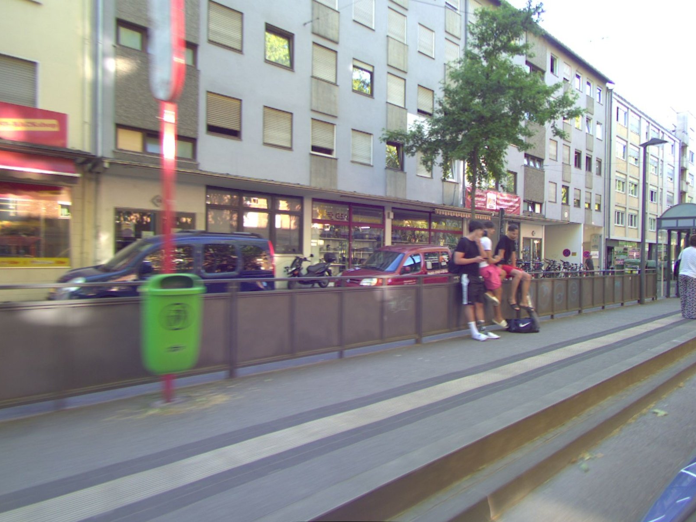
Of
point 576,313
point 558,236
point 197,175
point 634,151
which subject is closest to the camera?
point 576,313

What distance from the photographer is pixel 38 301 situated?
3.21m

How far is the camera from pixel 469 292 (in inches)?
259

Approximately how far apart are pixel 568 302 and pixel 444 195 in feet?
40.8

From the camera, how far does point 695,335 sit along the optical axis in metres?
6.53

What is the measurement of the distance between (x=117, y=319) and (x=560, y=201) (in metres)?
30.8

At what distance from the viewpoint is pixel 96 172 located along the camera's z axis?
37.8 ft

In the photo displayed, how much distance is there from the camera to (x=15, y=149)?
983 cm

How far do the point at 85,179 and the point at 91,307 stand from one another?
9.54m

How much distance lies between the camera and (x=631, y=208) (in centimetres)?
3790

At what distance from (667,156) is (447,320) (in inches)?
2013

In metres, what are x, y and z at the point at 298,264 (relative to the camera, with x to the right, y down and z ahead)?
(-1.71, 0.12, 14.88)

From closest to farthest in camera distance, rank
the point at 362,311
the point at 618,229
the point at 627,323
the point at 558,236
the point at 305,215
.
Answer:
the point at 362,311 < the point at 627,323 < the point at 305,215 < the point at 558,236 < the point at 618,229

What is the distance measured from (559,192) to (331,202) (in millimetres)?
19086

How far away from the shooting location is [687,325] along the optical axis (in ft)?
24.6

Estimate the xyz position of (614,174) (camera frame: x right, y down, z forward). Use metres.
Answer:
(21.55, -6.76, 34.84)

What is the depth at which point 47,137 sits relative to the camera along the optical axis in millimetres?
10170

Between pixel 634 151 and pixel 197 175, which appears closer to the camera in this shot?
pixel 197 175

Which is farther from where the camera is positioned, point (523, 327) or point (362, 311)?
point (523, 327)

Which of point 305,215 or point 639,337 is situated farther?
point 305,215

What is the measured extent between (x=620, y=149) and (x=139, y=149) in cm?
3826

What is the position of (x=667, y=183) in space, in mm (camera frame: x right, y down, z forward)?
(33332, -7759, 45056)

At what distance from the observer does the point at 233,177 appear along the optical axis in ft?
41.0
